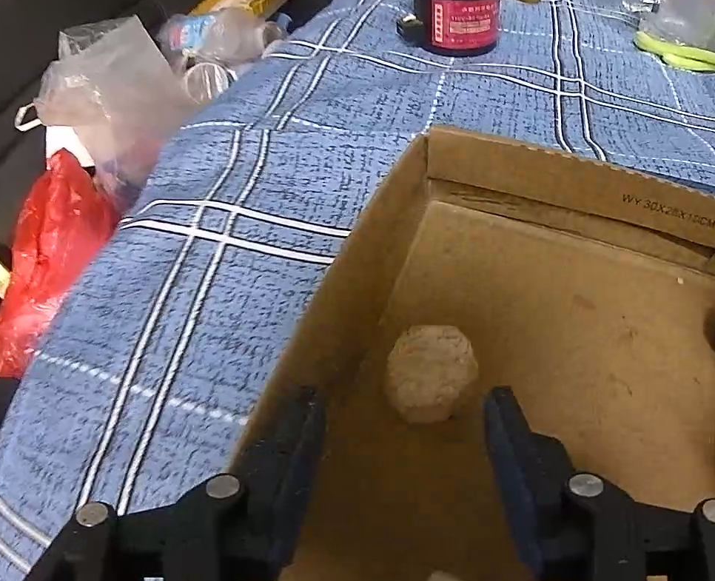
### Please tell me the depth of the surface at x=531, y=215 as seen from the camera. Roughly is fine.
That's 17 cm.

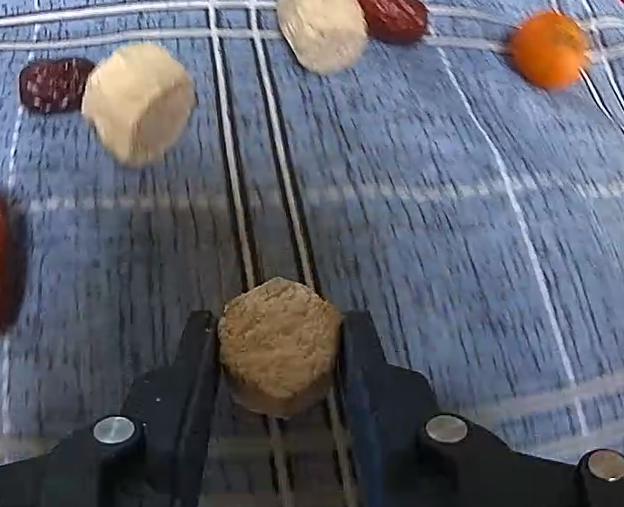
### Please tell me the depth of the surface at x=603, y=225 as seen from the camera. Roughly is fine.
That's 17 cm.

